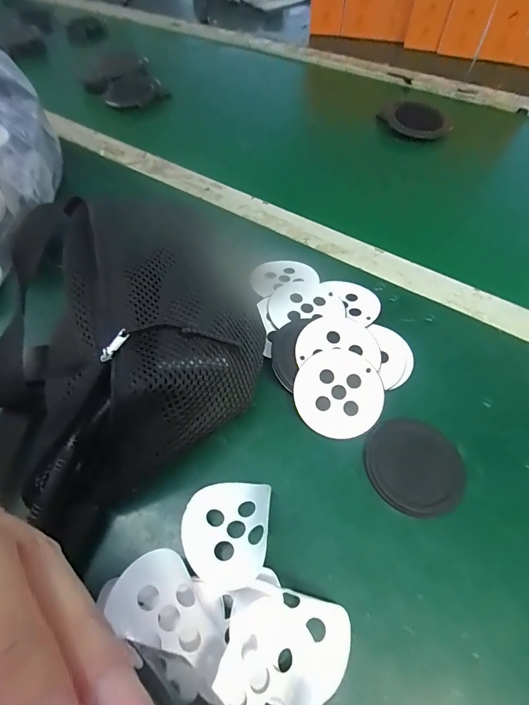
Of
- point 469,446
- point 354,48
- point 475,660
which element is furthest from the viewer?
point 354,48

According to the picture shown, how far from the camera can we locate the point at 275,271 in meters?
0.327

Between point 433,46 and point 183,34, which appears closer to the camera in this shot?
point 433,46

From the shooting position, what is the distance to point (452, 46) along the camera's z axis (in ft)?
1.919

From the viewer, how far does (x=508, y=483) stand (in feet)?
0.770

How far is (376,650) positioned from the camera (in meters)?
0.190

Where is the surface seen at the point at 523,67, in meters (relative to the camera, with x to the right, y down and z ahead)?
(0.427, -0.472, 0.580)

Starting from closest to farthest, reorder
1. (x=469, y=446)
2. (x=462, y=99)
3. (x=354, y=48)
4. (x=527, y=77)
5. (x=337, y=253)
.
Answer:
(x=469, y=446), (x=337, y=253), (x=462, y=99), (x=527, y=77), (x=354, y=48)

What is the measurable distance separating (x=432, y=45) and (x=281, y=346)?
2.240ft

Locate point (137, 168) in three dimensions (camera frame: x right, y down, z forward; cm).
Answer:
(-15.7, -22.9, 42.7)

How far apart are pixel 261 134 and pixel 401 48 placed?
11.42 inches

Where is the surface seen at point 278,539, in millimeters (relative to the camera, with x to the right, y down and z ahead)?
(8, 111, 218)

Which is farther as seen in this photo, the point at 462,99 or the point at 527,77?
the point at 527,77

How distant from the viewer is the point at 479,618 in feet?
0.650

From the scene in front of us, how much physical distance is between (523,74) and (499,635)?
792mm

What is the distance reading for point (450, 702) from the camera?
17.8 centimetres

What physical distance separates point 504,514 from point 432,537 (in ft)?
0.158

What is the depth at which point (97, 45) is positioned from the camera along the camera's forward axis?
71.6 centimetres

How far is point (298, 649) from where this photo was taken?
18.8 cm

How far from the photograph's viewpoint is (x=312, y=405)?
25.3 cm

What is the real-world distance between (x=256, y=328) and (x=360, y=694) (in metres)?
0.205

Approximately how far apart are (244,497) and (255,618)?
59 mm

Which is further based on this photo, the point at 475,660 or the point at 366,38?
the point at 366,38
